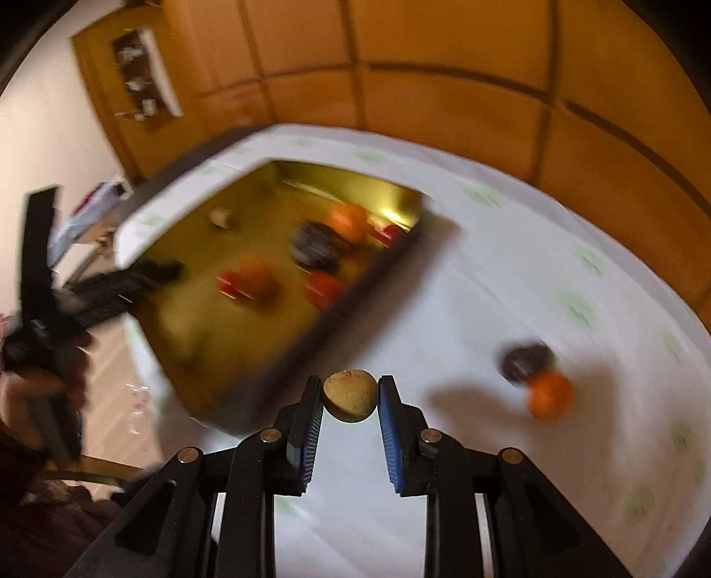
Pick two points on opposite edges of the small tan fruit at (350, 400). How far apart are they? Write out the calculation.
Actual span ≈ 2.3 cm
Edges: (350, 370), (350, 423)
Apparent span = 423 - 370 = 53 px
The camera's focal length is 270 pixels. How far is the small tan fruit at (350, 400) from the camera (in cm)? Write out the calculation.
Depth = focal length * actual span / apparent span = 270 * 2.3 / 53 = 11.7 cm
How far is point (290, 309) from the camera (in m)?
0.257
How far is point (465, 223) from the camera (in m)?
0.294
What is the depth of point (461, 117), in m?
0.346
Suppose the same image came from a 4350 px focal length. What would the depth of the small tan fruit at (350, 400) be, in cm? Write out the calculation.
Depth = focal length * actual span / apparent span = 4350 * 2.3 / 53 = 188.8 cm
